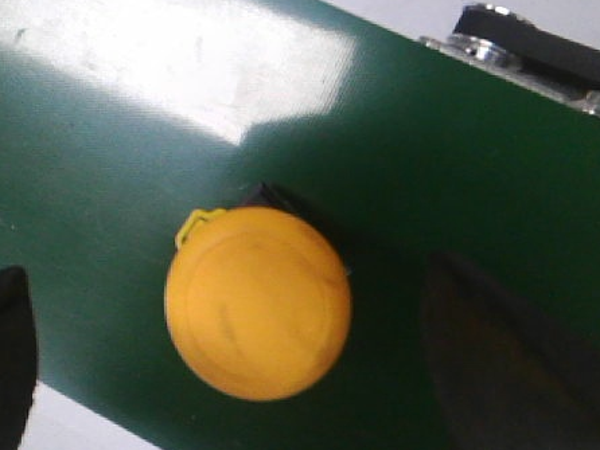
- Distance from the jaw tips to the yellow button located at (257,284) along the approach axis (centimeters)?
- Close to 1.4 cm.
